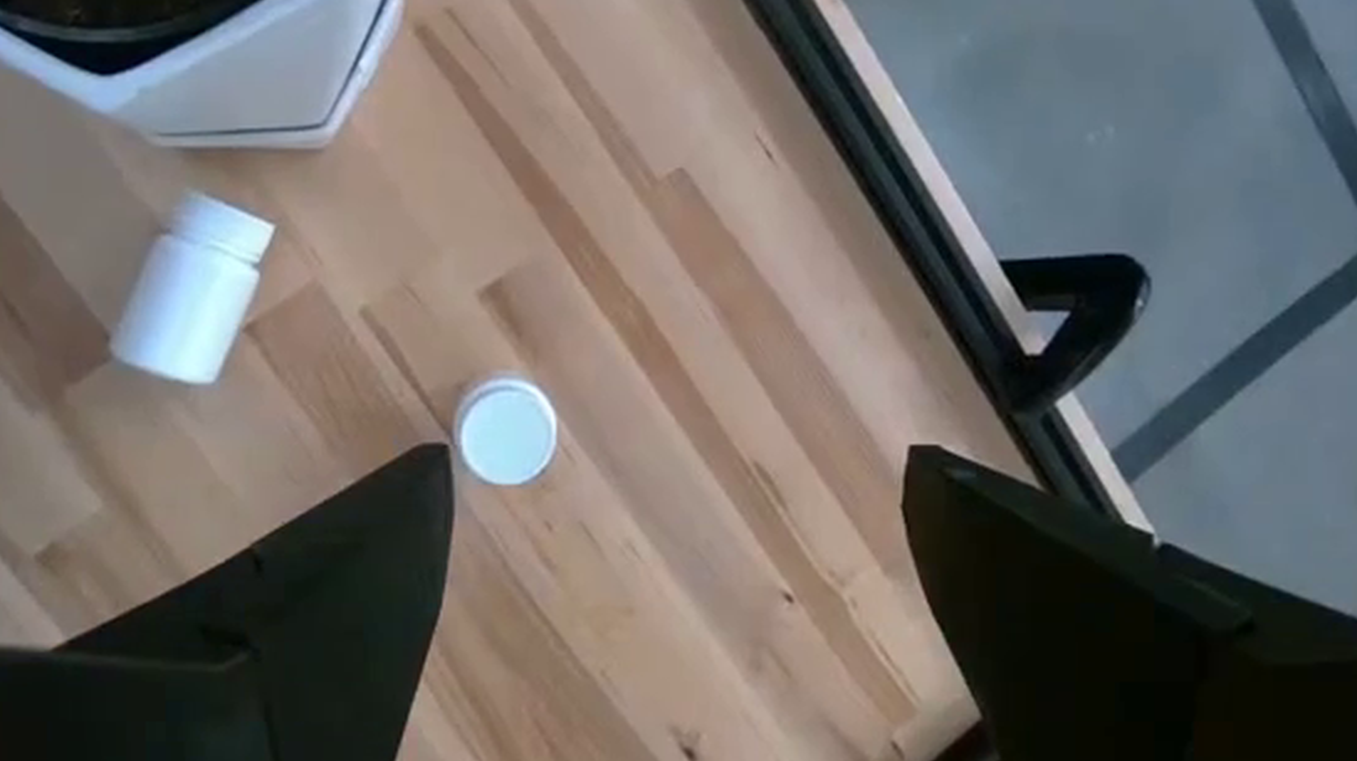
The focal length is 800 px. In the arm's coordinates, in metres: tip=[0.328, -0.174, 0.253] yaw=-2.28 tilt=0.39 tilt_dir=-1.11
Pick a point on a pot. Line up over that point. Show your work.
Pot: pixel (280, 63)
Spot straight below the gripper: (546, 378)
Gap right in the image ≈ -0.093 m
Gap up in the image ≈ 0.106 m
Image right, in the arm's axes = (cos(yaw), sin(yaw)) = (cos(-2.28), sin(-2.28)) = (-0.651, -0.759)
Image up, in the arm's axes = (-sin(yaw), cos(yaw)) = (0.759, -0.651)
Move = gap right · image right + gap up · image up = -0.093 · (-0.651, -0.759) + 0.106 · (0.759, -0.651) = (0.141, 0.002) m
Target = tip + move = (0.328, -0.174) + (0.141, 0.002) = (0.469, -0.172) m
Distance to move = √(0.141² + 0.002²) = 0.141 m
Already lined up (within 0.02 m)? 0.141 ≥ 0.02, so no
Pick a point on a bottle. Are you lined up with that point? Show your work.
Bottle: pixel (507, 428)
Spot straight below the gripper: (546, 378)
Gap right in the image ≈ -0.020 m
Gap up in the image ≈ -0.016 m
Image right, in the arm's axes = (cos(yaw), sin(yaw)) = (cos(-2.28), sin(-2.28)) = (-0.651, -0.759)
Image up, in the arm's axes = (-sin(yaw), cos(yaw)) = (0.759, -0.651)
Move = gap right · image right + gap up · image up = -0.020 · (-0.651, -0.759) + (-0.016) · (0.759, -0.651) = (0.001, 0.026) m
Target = tip + move = (0.328, -0.174) + (0.001, 0.026) = (0.329, -0.148) m
Distance to move = √(0.001² + 0.026²) = 0.026 m
Lined up (within 0.02 m)? 0.026 ≥ 0.02, so no
